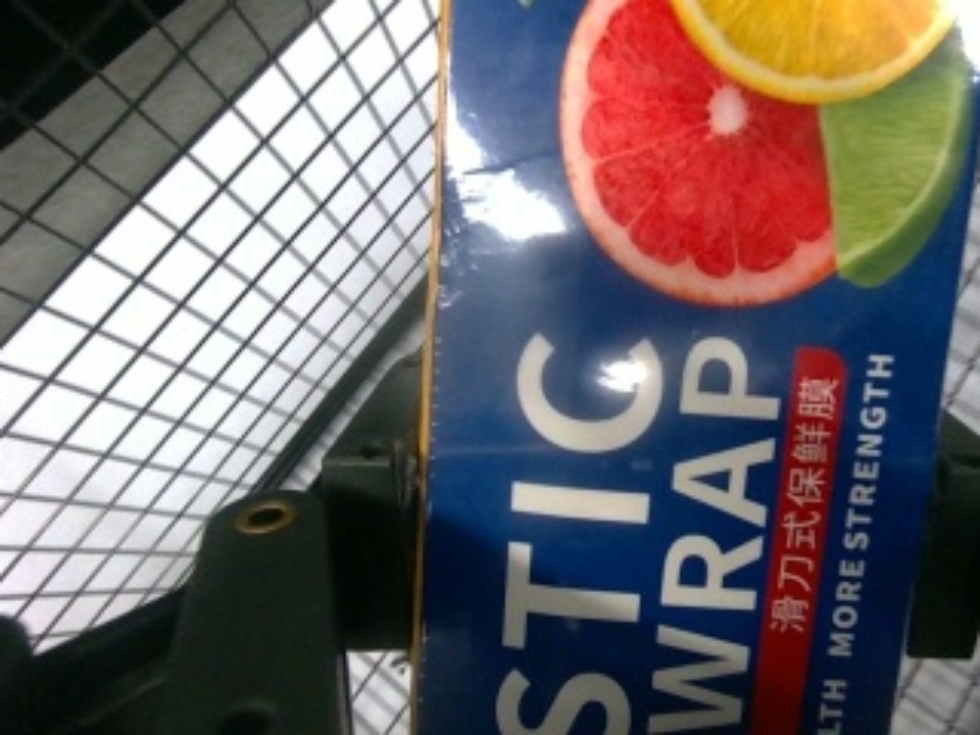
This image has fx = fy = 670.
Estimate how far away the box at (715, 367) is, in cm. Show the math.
Actual span ≈ 4.5 cm
Opposite edges: (430, 357), (941, 375)
Apparent span = √((941 - 430)² + (375 - 357)²) = 511 px
Distance = focal length × actual span / apparent span = 670 × 4.5 / 511 = 5.9 cm
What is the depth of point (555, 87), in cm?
5.4
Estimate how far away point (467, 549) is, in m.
0.063
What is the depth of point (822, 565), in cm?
6.2
